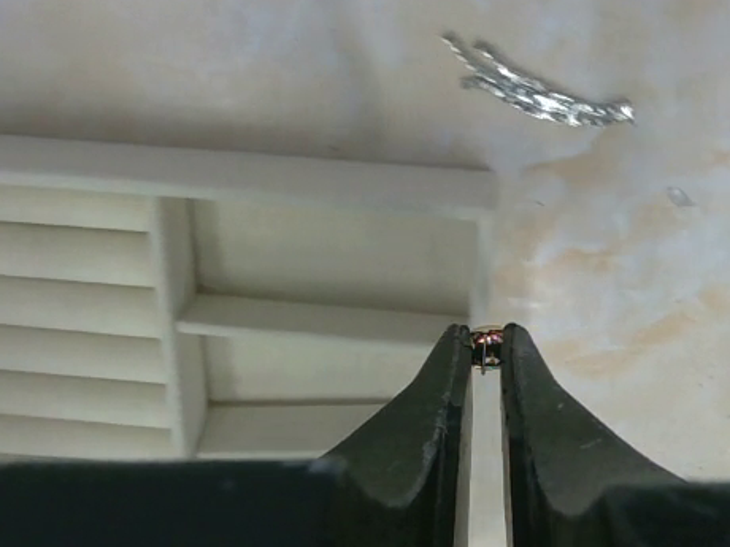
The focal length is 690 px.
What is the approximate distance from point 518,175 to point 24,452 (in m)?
0.179

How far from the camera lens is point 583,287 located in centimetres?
18.8

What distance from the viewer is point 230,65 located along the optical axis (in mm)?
182

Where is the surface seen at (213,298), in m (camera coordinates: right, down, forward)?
(-0.041, 0.007, 0.203)

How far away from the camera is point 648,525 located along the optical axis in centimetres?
3.5

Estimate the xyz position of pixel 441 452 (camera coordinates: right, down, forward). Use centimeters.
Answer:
(1.0, 2.2, 8.3)

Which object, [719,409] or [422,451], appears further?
[719,409]

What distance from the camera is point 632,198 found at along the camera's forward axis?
0.573ft

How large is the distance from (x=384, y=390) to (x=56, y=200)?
0.350 ft

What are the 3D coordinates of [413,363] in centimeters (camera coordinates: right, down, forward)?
(1.5, 2.7, 20.8)

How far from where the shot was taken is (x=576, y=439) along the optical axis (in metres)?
0.083

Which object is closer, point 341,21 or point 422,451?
point 422,451

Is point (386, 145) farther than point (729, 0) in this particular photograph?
Yes

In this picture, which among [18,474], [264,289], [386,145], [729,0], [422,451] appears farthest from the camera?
[264,289]

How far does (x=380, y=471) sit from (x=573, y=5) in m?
0.129

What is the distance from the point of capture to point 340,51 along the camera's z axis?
0.175 metres

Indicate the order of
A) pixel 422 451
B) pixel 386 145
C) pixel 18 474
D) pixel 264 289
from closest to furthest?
pixel 18 474 → pixel 422 451 → pixel 386 145 → pixel 264 289

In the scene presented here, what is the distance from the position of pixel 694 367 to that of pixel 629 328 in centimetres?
2.4

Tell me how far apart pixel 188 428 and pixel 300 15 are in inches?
4.68

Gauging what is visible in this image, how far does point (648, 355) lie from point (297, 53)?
12.9cm

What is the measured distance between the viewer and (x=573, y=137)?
0.561 feet

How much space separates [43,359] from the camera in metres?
0.224

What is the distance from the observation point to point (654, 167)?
17.0cm
